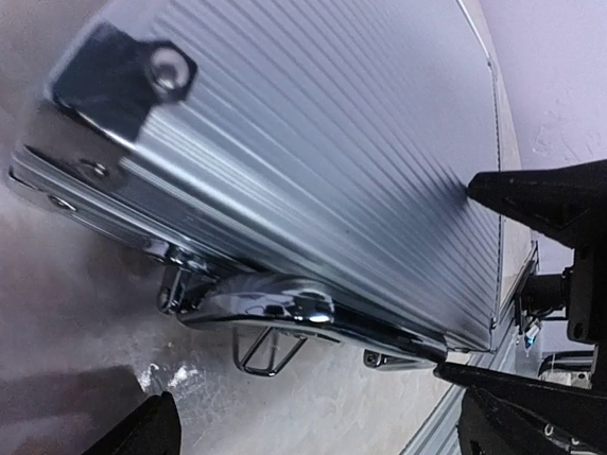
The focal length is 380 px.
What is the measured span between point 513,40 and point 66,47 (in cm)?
82.7

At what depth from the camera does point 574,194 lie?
0.392 feet

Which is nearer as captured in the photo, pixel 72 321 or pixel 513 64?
pixel 72 321

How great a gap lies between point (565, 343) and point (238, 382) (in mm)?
872

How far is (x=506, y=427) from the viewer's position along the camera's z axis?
0.219 feet

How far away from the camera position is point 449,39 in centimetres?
15.8

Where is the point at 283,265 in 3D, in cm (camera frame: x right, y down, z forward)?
(-0.4, 0.8, 8.2)

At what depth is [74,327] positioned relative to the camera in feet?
0.289

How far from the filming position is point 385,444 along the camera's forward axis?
19.8cm

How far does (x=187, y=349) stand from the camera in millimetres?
114

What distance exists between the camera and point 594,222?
128 millimetres

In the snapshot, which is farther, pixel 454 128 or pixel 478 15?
pixel 478 15

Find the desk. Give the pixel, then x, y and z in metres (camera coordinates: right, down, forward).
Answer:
[68, 326], at (-0.065, 0.027, 0.087)

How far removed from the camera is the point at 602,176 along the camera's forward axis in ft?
0.374

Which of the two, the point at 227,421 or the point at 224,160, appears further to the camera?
the point at 227,421

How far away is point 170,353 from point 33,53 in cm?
10.1

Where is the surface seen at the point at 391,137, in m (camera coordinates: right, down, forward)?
(0.025, -0.026, 0.105)

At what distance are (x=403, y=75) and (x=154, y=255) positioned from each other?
9.8 centimetres
